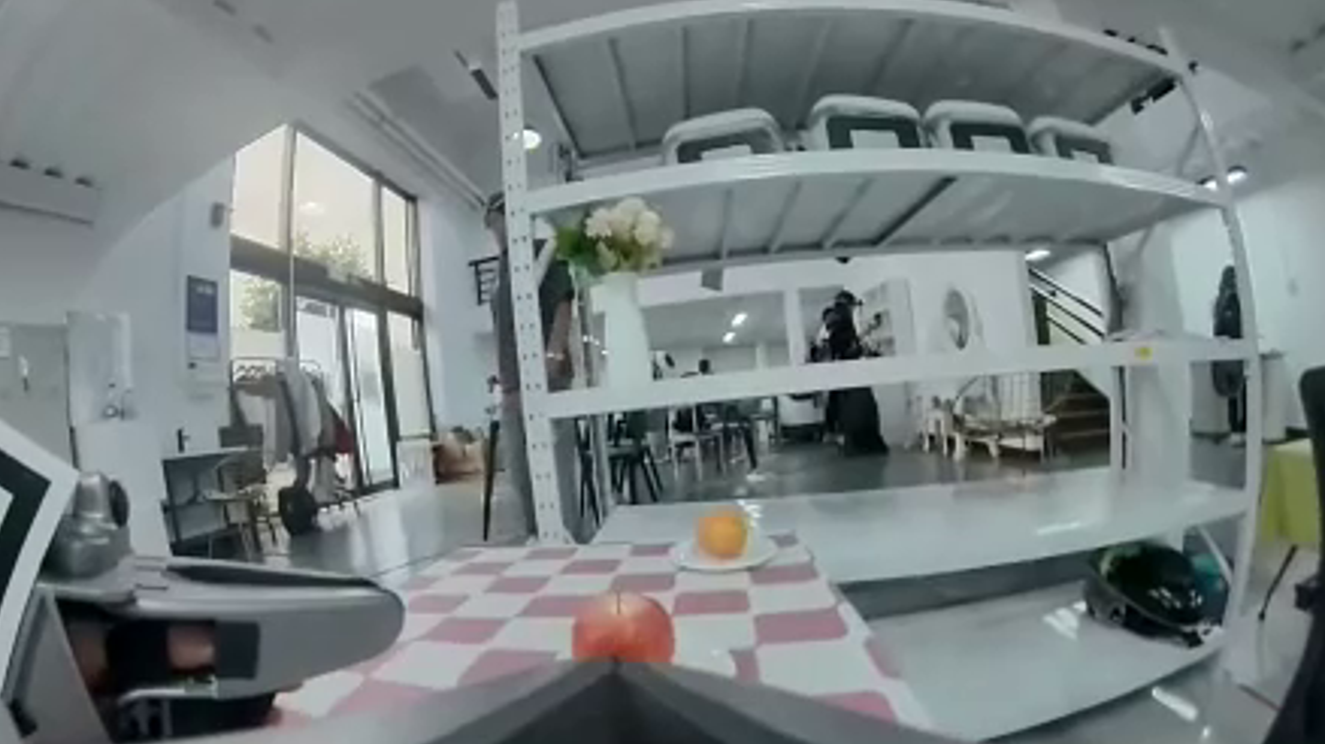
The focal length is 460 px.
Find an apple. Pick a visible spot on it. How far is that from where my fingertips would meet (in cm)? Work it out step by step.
Where the fingertips would meet: at (611, 656), depth ~ 10.7 cm
Apple: at (627, 627), depth ~ 31.1 cm
Ahead = object depth - fingertip depth = 31.1 - 10.7 = 20.4 cm
Right of the fingertips ~ -0.2 cm
Down from the fingertips ~ 7.9 cm
Straight-line distance = sqrt(ahead**2 + right**2 + down**2) = sqrt(20.4**2 + (-0.2)**2 + 7.9**2) = 21.9 cm
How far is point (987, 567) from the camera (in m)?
0.806
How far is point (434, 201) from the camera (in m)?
5.278
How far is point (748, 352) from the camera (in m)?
6.152
